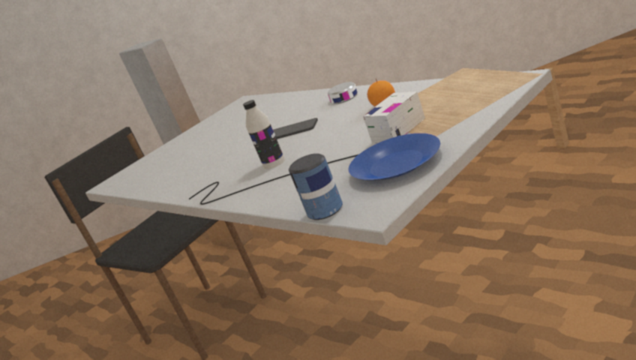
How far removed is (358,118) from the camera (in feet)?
5.392

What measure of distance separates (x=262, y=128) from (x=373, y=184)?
36.9cm

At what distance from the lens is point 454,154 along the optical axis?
124.9cm

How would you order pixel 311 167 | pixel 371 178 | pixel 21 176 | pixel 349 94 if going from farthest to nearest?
pixel 21 176 > pixel 349 94 > pixel 371 178 > pixel 311 167

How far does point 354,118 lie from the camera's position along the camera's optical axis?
5.427 feet

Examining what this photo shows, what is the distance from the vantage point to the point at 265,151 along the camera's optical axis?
1.525 m

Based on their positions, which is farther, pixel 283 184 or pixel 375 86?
pixel 375 86

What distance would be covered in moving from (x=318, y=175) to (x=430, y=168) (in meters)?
0.231

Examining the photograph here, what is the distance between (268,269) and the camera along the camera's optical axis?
2.928 m

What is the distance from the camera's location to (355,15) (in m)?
3.754

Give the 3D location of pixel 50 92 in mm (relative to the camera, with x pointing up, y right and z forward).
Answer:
(509, -1557, 3660)

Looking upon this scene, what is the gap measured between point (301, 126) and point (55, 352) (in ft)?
6.372

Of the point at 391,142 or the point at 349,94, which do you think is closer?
the point at 391,142

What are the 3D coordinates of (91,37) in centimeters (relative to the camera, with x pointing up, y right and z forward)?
(81.1, -129.4, 358.6)

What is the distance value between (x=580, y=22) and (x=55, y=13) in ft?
10.360

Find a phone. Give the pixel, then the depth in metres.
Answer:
[295,128], 1.729 metres

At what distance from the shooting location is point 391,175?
1208 millimetres

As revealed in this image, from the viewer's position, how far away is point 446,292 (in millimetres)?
2310
